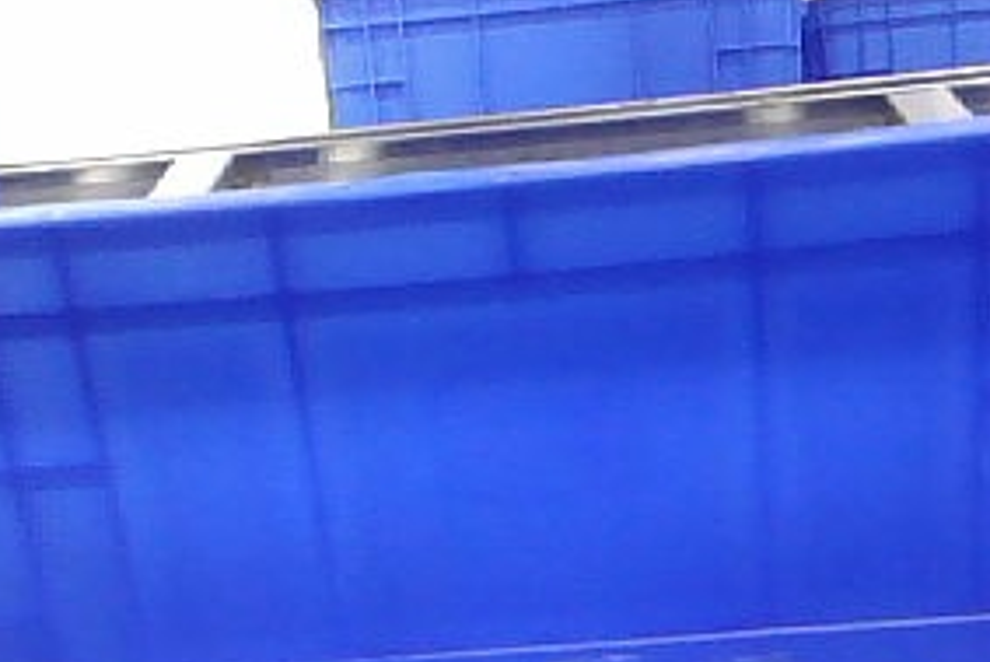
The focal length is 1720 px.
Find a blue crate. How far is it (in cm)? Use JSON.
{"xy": [666, 26], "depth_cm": 150.5}
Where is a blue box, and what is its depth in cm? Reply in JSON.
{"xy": [883, 33], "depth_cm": 183.5}
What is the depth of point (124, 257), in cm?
50.8
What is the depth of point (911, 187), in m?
0.493
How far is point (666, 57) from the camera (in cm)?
150.8
